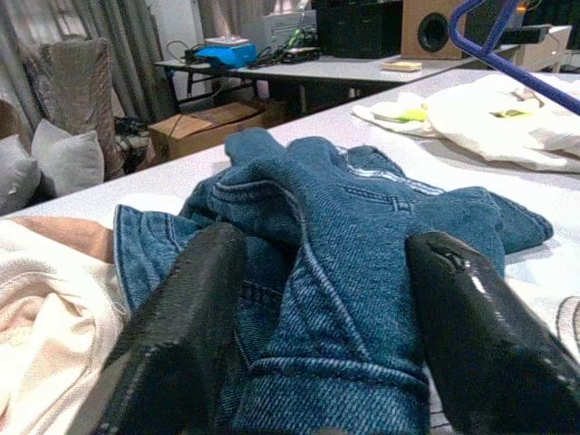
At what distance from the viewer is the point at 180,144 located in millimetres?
1237

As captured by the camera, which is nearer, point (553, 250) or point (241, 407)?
point (241, 407)

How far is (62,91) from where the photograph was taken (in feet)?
3.755

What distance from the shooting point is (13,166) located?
0.985m

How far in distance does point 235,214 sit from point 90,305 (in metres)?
0.071

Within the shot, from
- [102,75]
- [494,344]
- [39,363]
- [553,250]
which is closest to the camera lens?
[494,344]

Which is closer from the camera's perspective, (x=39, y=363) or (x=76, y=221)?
(x=39, y=363)

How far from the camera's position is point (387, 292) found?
85 mm

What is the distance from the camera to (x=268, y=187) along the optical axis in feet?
0.475

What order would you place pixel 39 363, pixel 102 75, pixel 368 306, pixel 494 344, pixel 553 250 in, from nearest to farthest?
pixel 494 344 < pixel 368 306 < pixel 39 363 < pixel 553 250 < pixel 102 75

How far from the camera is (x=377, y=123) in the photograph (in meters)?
0.633

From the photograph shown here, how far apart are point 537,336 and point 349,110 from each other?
0.725m

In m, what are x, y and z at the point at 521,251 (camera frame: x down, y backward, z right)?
(0.026, -0.297, 0.186)

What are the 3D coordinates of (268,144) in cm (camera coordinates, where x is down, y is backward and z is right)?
(-9.1, -45.4, -2.9)

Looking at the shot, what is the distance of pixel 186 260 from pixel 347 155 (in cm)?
31.9

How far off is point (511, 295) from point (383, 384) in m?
0.029

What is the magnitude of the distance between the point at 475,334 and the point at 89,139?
3.909ft

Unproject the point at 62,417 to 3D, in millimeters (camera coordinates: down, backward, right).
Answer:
(59, -110, -68)

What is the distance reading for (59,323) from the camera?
0.408 ft

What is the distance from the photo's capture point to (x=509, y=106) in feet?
1.880

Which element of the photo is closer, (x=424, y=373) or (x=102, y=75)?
(x=424, y=373)

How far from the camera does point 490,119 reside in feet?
1.635

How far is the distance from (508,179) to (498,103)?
26.7cm
